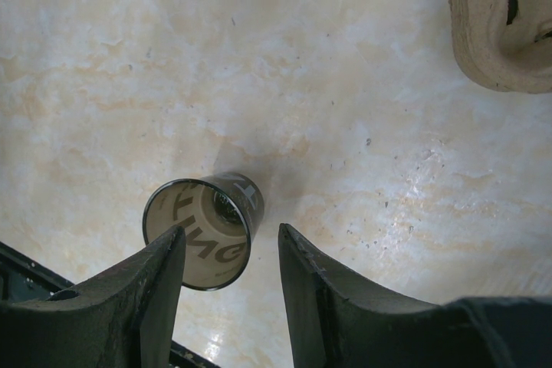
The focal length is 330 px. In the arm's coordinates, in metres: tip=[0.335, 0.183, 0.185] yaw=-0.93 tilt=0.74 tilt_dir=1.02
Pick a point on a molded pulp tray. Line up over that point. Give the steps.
Molded pulp tray: at (505, 46)
Going straight down, the gripper lands at: (293, 175)
Gap right in the image ≈ 0.132 m
Gap up in the image ≈ 0.093 m
Image right, in the arm's axes = (cos(yaw), sin(yaw)) = (cos(-0.93), sin(-0.93)) = (0.598, -0.802)
Image up, in the arm's axes = (-sin(yaw), cos(yaw)) = (0.802, 0.598)
Move = gap right × image right + gap up × image up = 0.132 × (0.598, -0.802) + 0.093 × (0.802, 0.598) = (0.154, -0.050) m
Target = tip + move = (0.335, 0.183) + (0.154, -0.050) = (0.489, 0.133) m
Length of the move = √(0.154² + (-0.050)²) = 0.162 m
Lined up to begin with (within 0.02 m)? 0.162 ≥ 0.02, so no
